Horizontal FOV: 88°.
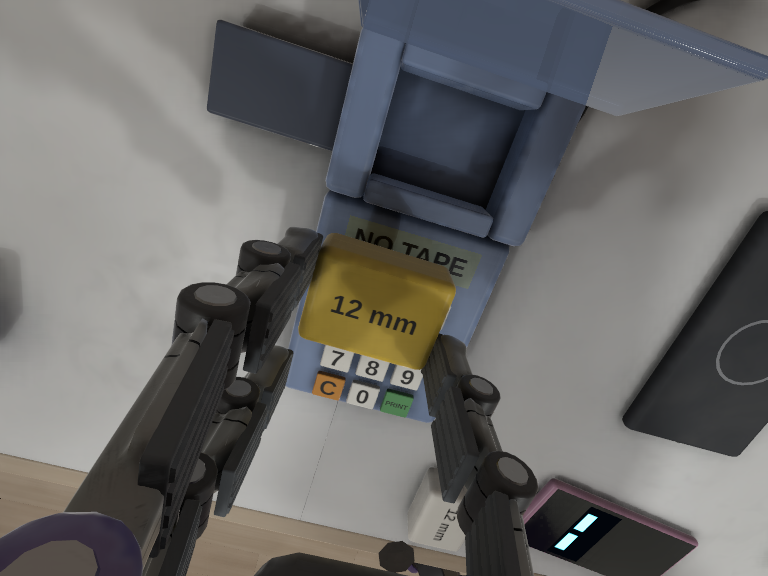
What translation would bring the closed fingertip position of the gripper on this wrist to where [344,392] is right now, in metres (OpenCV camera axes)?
(-0.016, 0.035, 0.089)

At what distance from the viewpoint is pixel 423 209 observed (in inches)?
7.35

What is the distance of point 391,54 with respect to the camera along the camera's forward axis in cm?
16.3

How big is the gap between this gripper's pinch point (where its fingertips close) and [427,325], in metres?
0.029

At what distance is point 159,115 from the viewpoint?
0.215 meters

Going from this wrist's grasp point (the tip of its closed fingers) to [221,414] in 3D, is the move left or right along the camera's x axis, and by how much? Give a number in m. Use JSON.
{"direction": "left", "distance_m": 0.047}

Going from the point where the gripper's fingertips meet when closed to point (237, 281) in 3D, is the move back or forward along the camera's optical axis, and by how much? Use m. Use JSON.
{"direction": "back", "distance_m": 0.043}

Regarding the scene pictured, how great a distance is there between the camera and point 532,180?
7.11 inches

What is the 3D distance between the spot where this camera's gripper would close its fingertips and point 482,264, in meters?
0.090

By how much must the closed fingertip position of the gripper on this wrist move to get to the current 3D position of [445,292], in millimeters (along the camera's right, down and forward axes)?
(31, -26, 3)

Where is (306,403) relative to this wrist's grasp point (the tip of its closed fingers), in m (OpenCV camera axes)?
(-0.048, 0.056, 0.136)

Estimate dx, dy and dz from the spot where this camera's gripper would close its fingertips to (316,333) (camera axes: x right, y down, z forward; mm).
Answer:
(-19, -9, 10)

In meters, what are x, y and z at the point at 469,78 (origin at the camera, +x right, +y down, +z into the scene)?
(0.035, -0.086, 0.165)

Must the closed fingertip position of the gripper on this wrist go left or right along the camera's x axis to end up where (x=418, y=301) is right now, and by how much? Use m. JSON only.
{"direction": "right", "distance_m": 0.021}

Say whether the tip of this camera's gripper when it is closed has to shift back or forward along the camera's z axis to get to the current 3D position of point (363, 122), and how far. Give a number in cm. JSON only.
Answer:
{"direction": "forward", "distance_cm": 2.1}

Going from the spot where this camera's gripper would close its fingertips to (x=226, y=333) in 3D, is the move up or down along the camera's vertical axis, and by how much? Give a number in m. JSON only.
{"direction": "up", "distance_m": 0.018}

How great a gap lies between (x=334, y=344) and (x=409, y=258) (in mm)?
47

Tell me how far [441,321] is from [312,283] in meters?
0.053

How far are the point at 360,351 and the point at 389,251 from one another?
43 mm

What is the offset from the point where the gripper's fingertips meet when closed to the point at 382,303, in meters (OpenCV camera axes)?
(0.007, -0.021, 0.005)
